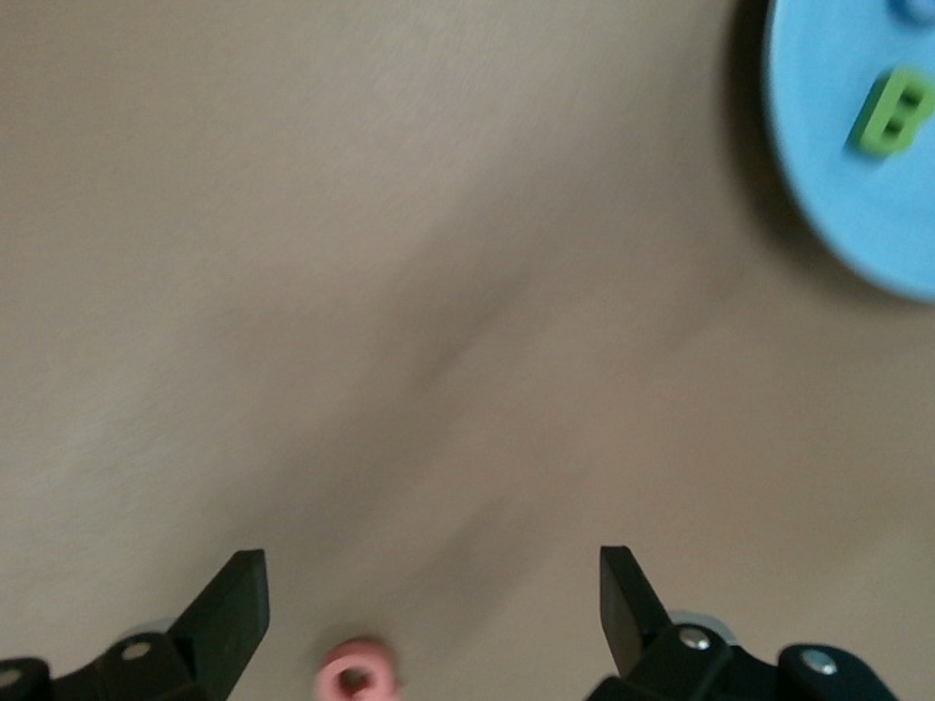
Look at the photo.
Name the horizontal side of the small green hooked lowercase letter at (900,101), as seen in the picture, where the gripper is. left
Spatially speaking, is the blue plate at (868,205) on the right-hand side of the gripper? yes
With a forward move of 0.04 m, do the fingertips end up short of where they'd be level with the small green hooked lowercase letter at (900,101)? yes
